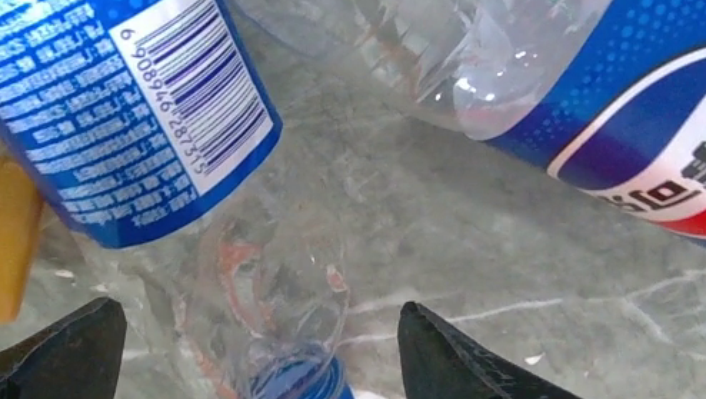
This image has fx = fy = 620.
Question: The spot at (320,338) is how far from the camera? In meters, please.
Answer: approx. 0.181 meters

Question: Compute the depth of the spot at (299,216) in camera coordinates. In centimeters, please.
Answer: approx. 17.9 centimeters

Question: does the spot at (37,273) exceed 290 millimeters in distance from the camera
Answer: no

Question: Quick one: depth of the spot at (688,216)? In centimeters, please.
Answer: approx. 14.1 centimeters

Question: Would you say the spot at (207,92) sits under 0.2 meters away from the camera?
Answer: yes

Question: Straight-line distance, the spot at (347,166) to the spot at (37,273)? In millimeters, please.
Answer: approx. 96 millimeters

